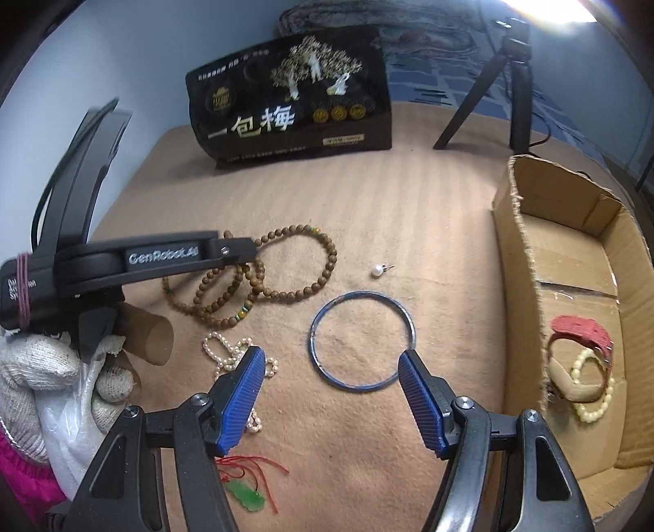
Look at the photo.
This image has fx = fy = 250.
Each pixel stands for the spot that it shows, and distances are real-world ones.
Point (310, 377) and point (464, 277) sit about 13.5 centimetres from each other.
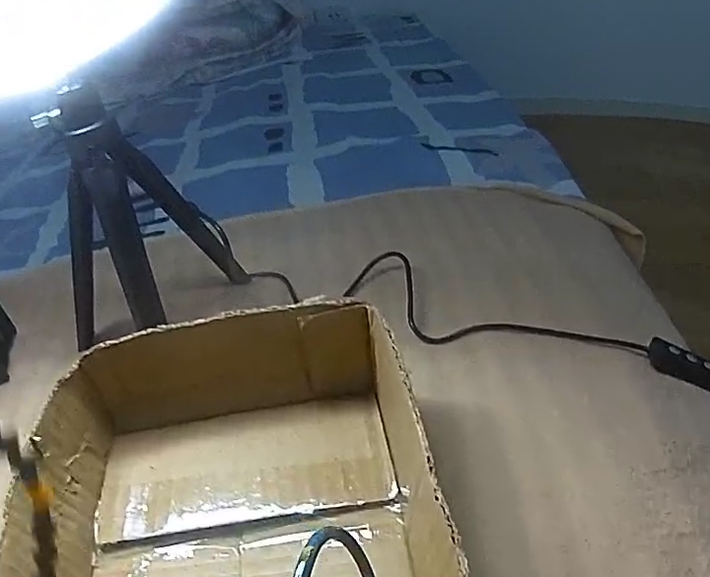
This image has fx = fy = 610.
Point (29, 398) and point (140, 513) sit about 16.3 centimetres from each other.
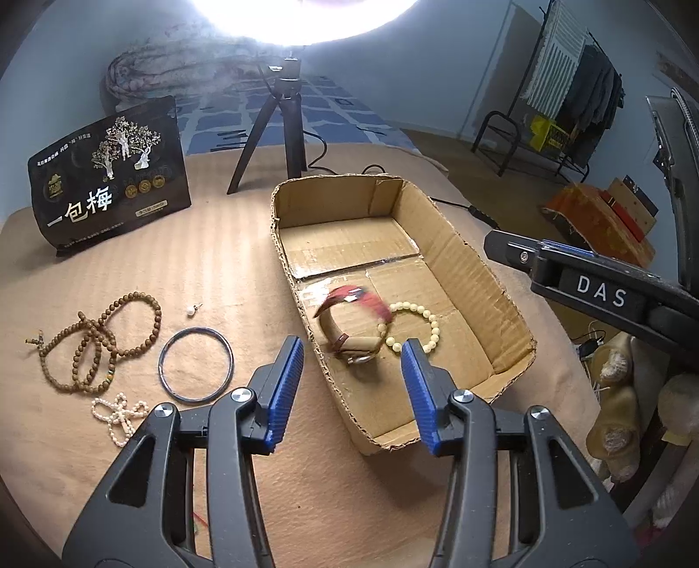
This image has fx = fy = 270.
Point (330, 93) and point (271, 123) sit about 47.8 centimetres from each other.
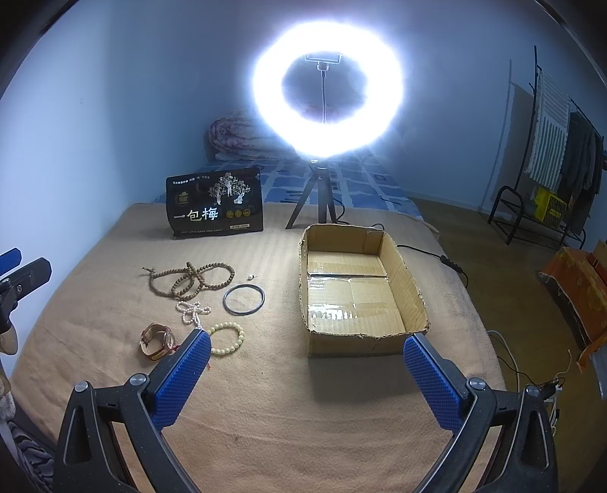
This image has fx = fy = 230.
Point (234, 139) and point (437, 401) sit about 132.6 centimetres from each other.
